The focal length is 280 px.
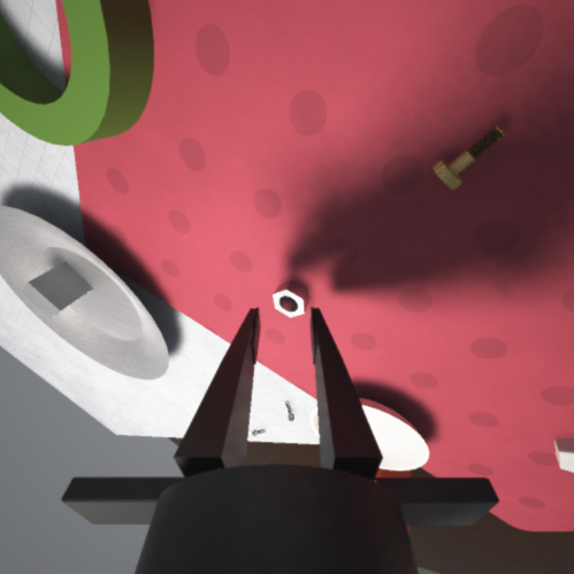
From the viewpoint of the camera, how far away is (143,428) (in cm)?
54.2

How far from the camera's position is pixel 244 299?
0.650 ft

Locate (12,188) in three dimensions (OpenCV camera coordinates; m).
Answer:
(-0.225, -0.082, 0.226)

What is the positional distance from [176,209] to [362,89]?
0.122 m

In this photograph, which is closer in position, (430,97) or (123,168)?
(430,97)

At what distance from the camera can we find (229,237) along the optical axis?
16.8cm

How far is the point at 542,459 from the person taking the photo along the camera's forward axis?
7.21 inches

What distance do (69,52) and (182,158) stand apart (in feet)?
0.233

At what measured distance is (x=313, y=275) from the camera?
0.161 m

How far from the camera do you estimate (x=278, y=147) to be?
12.4cm

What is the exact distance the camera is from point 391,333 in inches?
6.53

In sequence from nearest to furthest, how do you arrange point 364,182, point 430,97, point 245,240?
point 430,97, point 364,182, point 245,240

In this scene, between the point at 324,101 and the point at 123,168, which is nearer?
the point at 324,101

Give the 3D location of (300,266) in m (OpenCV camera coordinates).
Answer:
(0.008, -0.013, 0.161)

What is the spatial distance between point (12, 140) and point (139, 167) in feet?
0.376

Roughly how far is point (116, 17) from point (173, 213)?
0.300 feet

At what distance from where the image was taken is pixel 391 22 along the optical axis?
8.6 cm

